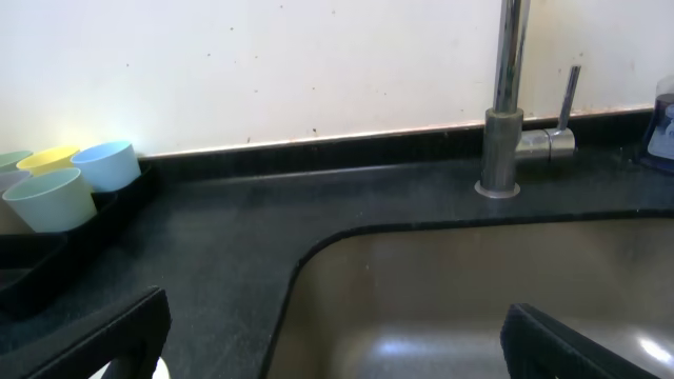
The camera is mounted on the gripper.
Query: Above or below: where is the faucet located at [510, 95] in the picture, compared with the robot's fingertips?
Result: above
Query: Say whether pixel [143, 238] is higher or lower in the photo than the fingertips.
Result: higher
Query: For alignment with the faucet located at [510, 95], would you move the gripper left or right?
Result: right
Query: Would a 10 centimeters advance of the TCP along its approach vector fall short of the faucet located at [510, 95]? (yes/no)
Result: yes
